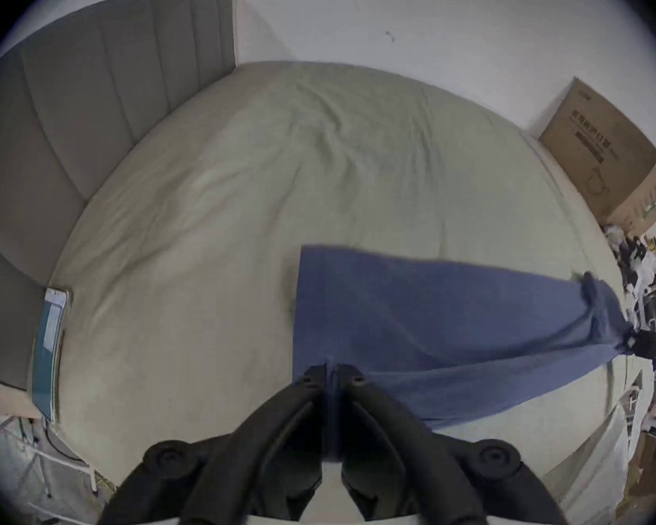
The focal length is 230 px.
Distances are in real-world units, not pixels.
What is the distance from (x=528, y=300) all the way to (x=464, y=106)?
2.543 ft

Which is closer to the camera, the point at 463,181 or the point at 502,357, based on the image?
the point at 502,357

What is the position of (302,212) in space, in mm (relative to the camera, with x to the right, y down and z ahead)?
(-26, -52, 229)

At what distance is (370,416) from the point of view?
0.063 meters

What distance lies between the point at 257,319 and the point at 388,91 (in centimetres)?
65.1

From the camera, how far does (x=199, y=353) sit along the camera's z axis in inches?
5.89

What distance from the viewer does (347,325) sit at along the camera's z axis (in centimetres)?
17.0

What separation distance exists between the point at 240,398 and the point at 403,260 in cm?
18.4

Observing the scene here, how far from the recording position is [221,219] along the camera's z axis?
0.712 feet

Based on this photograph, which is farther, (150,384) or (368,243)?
(368,243)

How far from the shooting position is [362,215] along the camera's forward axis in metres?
0.235

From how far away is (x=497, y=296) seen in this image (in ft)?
0.642

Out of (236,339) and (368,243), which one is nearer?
(236,339)

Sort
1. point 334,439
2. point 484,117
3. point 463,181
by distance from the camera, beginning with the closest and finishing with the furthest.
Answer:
1. point 334,439
2. point 463,181
3. point 484,117

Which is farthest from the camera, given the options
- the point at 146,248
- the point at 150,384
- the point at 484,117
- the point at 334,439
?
the point at 484,117

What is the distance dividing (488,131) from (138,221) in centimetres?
83.0

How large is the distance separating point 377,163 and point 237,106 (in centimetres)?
32.0

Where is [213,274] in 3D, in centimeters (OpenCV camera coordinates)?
(-10.2, 1.0, 18.5)

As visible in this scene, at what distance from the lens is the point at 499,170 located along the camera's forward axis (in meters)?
0.358

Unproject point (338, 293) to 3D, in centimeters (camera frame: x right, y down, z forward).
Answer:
(0.9, 2.5, 18.3)

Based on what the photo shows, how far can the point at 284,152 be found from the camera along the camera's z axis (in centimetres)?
28.2

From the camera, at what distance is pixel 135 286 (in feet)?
0.552

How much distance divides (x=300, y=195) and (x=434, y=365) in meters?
0.213
